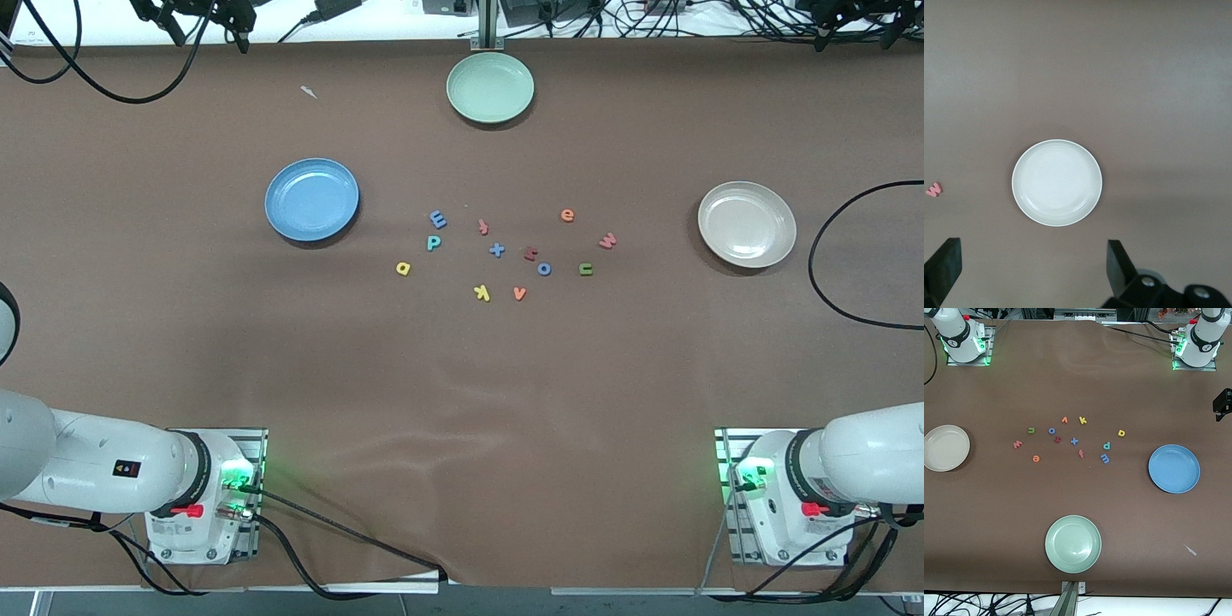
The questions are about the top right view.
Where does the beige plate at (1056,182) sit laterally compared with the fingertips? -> right 23 mm
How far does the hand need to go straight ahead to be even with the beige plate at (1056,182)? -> 400 mm
